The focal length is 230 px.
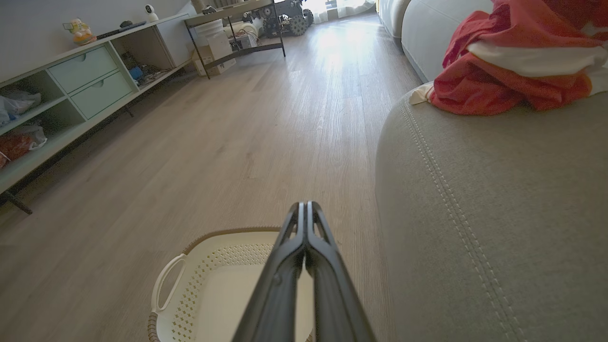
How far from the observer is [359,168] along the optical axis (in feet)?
2.68

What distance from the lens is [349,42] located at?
2161 millimetres

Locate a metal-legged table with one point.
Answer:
[239, 10]

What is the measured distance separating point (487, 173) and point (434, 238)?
86 mm

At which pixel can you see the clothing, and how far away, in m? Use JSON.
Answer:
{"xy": [517, 62], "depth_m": 0.213}

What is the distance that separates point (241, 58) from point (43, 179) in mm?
1981

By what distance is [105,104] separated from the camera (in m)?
1.43

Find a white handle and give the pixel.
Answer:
[166,280]

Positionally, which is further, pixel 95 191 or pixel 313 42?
pixel 313 42

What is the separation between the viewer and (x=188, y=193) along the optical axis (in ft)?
3.00

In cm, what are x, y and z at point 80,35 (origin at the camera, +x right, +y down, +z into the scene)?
(-147.4, -89.7, 150.7)

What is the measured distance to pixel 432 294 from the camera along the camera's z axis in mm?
237

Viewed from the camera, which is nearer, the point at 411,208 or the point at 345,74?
the point at 411,208

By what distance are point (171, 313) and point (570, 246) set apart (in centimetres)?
54.9

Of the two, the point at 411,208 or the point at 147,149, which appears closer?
the point at 411,208

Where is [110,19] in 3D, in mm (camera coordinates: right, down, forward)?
(-1542, -1215, 1831)

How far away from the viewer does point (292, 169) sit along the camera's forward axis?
0.89 m

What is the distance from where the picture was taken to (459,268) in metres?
0.21

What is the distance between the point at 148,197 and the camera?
95.5cm

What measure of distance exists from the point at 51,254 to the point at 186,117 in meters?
0.99
